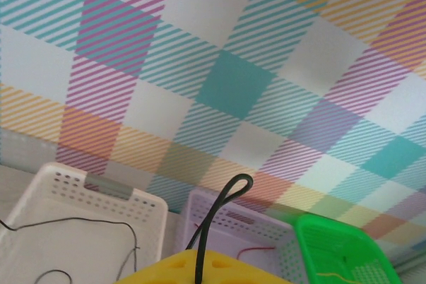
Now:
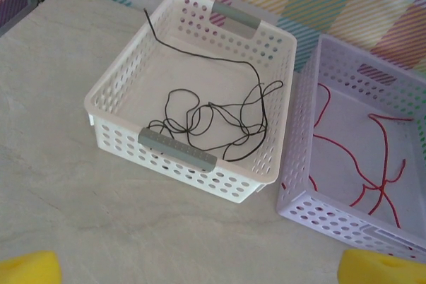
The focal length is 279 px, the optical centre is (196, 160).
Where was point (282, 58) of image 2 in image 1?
[156, 220]
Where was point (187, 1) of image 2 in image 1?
[58, 173]
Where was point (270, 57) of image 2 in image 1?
[146, 215]
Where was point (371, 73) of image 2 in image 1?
[237, 216]
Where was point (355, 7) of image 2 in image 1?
[216, 170]
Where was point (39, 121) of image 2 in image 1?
out of view
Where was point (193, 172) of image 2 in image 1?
out of view
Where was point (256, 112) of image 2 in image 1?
hidden
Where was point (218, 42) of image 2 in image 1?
[95, 203]
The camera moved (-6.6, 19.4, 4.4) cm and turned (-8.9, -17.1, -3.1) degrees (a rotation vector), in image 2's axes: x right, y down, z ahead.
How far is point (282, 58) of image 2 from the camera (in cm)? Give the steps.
Match in image 1: (156, 220)
Lens distortion: small
With the camera's turn undone = (156, 220) rotated by (8.9, 17.1, 3.1) degrees = (238, 176)
Disparity in y = 176 − 58 = 118 px
Pixels from centre = 176 − 160 = 16 px
Depth = (focal length × move down − pixels from centre × move ahead) ÷ disparity = (279 × 19.4 − 16 × 4.4) ÷ 118 = (5412.6 − 70.4) ÷ 118 = 5342.2 ÷ 118 = 45.3 cm
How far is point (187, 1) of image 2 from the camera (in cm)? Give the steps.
Match in image 1: (58, 173)
Lens distortion: small
With the camera's turn undone = (58, 173) rotated by (8.9, 17.1, 3.1) degrees = (151, 125)
Disparity in y = 125 − 1 = 124 px
Pixels from centre = 125 − 160 = -35 px
Depth = (focal length × move down − pixels from centre × move ahead) ÷ disparity = (279 × 19.4 − (-35) × 4.4) ÷ 124 = (5412.6 − (-154)) ÷ 124 = 5566.6 ÷ 124 = 44.9 cm
